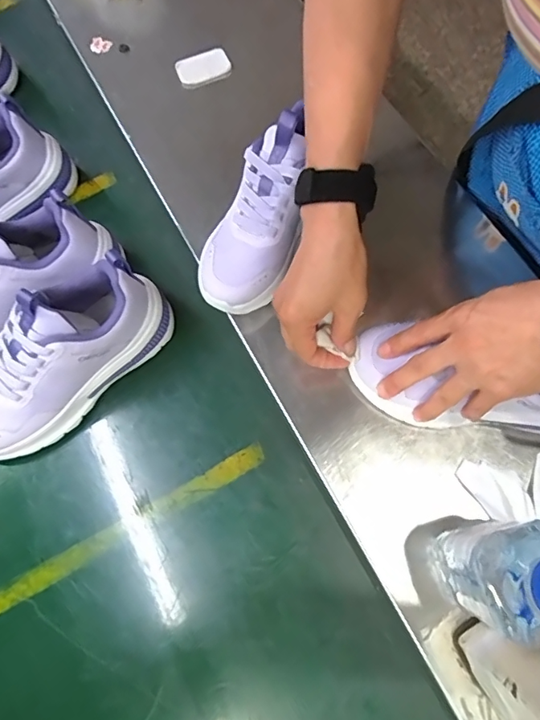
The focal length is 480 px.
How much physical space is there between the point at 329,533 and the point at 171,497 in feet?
0.46

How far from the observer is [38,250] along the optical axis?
0.48 m

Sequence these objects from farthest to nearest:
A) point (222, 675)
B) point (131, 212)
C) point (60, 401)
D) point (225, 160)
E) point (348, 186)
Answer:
point (225, 160) > point (131, 212) > point (60, 401) > point (222, 675) > point (348, 186)

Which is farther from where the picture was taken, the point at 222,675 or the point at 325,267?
the point at 222,675

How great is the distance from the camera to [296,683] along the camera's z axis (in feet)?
1.24

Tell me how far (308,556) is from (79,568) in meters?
0.19

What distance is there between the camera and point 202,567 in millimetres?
409

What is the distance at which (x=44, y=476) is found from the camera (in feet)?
1.46

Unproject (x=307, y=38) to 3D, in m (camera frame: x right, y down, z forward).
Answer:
(0.025, -0.212, 0.311)

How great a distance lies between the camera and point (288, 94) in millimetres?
627

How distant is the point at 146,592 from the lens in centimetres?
40.9

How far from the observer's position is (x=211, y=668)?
1.264 feet

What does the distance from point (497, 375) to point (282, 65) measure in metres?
0.51

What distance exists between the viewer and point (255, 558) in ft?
1.33

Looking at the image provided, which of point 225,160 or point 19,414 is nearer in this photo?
point 19,414

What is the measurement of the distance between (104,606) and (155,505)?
0.09 meters

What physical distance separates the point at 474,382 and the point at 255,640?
0.863 ft

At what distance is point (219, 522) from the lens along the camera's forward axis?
41.7cm

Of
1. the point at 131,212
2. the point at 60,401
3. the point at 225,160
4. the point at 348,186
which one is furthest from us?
the point at 225,160

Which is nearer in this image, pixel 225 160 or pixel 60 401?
pixel 60 401

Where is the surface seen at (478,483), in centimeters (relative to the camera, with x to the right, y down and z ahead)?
(16.5, 9.7, 37.5)

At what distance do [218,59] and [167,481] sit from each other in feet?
1.50

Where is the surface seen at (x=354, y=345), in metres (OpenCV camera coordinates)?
(0.069, -0.012, 0.386)
